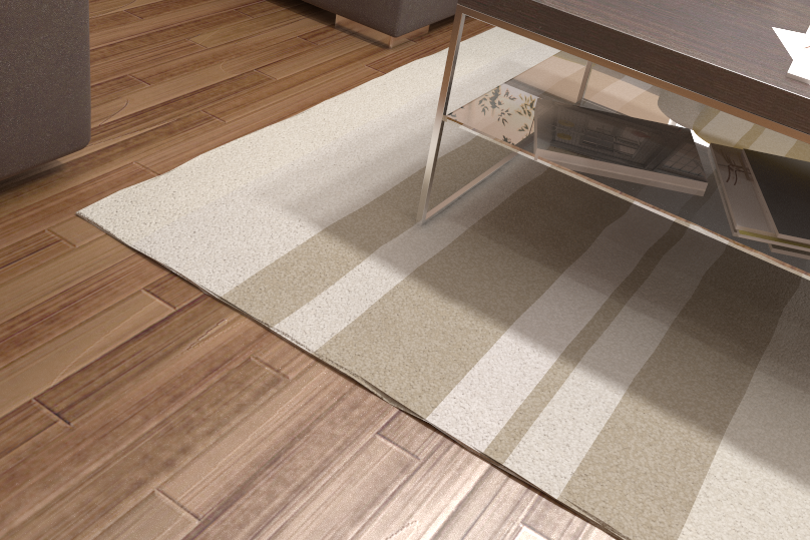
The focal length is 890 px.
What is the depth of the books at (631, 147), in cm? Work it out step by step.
Edge pixels: (535, 128), (702, 164)
Actual size ≈ 34.6 cm
Size in the image = sqrt((702 - 535)^2 + (164 - 128)^2) = 171 px
Depth = focal length * actual size / size in the image = 890 * 34.6 / 171 = 180.1 cm
